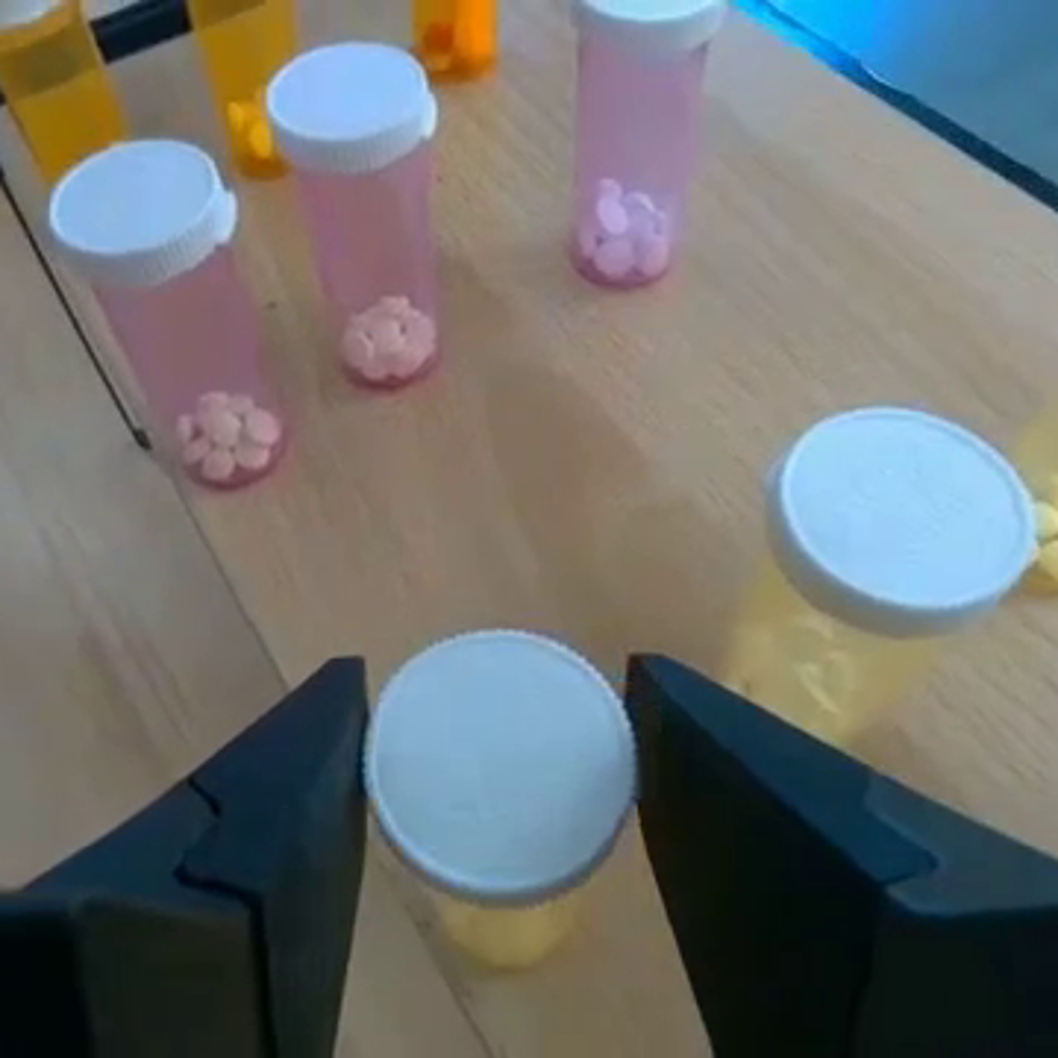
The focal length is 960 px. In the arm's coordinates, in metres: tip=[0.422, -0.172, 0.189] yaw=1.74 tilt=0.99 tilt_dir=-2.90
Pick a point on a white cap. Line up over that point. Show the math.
White cap: at (504, 750)
Where the gripper would land: (513, 691)
Gap right in the image: about -0.001 m
Gap up in the image: about -0.014 m
Image right, in the arm's axes = (cos(yaw), sin(yaw)) = (cos(1.74), sin(1.74)) = (-0.168, 0.986)
Image up, in the arm's axes = (-sin(yaw), cos(yaw)) = (-0.986, -0.168)
Move = gap right * image right + gap up * image up = -0.001 * (-0.168, 0.986) + (-0.014) * (-0.986, -0.168) = (0.014, 0.001) m
New position = tip + move = (0.422, -0.172) + (0.014, 0.001) = (0.436, -0.171) m
Length of the move = sqrt(0.014^2 + 0.001^2) = 0.014 m
Lined up already (within 0.02 m)? 0.014 < 0.02, so yes
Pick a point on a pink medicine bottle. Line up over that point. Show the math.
Pink medicine bottle: at (648, 171)
Where the gripper would land: (513, 691)
Gap right in the image: about 0.031 m
Gap up in the image: about 0.117 m
Image right, in the arm's axes = (cos(yaw), sin(yaw)) = (cos(1.74), sin(1.74)) = (-0.168, 0.986)
Image up, in the arm's axes = (-sin(yaw), cos(yaw)) = (-0.986, -0.168)
Move = gap right * image right + gap up * image up = 0.031 * (-0.168, 0.986) + 0.117 * (-0.986, -0.168) = (-0.121, 0.011) m
New position = tip + move = (0.422, -0.172) + (-0.121, 0.011) = (0.301, -0.161) m
Length of the move = sqrt((-0.121)^2 + 0.011^2) = 0.121 m
Lined up already (within 0.02 m)? 0.121 >= 0.02, so no
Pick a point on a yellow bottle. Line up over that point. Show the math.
Yellow bottle: at (54, 107)
Where the gripper would land: (513, 691)
Gap right in the image: about -0.092 m
Gap up in the image: about 0.144 m
Image right, in the arm's axes = (cos(yaw), sin(yaw)) = (cos(1.74), sin(1.74)) = (-0.168, 0.986)
Image up, in the arm's axes = (-sin(yaw), cos(yaw)) = (-0.986, -0.168)
Move = gap right * image right + gap up * image up = -0.092 * (-0.168, 0.986) + 0.144 * (-0.986, -0.168) = (-0.127, -0.115) m
New position = tip + move = (0.422, -0.172) + (-0.127, -0.115) = (0.295, -0.287) m
Length of the move = sqrt((-0.127)^2 + (-0.115)^2) = 0.171 m
Lined up already (within 0.02 m)? 0.171 >= 0.02, so no
